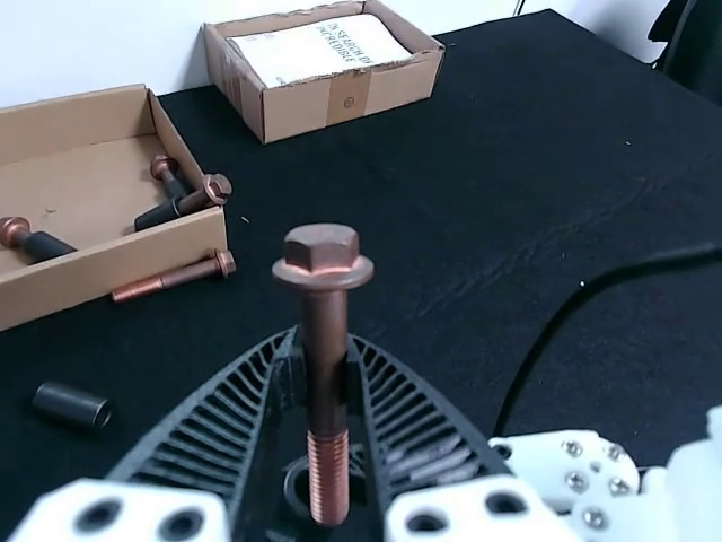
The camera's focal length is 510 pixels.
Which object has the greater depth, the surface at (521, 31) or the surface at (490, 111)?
The surface at (521, 31)
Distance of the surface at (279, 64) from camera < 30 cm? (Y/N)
N
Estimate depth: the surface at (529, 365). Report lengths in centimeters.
31.2 cm
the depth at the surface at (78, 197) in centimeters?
35.8 cm
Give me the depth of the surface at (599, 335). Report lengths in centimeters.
33.9 cm
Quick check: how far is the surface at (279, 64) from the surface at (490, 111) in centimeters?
20.7 cm
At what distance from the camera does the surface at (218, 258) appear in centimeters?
32.2 cm
